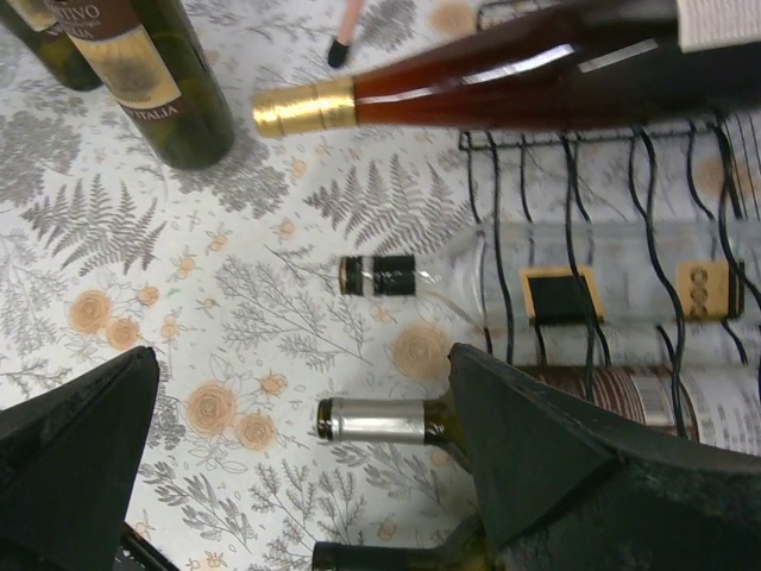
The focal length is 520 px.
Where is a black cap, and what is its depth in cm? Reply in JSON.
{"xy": [394, 268], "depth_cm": 34.7}
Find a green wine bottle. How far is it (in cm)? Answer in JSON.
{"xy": [46, 32], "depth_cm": 45.8}
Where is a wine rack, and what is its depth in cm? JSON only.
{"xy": [747, 136], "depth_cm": 39.1}
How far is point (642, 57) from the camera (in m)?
0.246
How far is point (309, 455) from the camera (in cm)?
38.8
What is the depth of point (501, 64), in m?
0.271
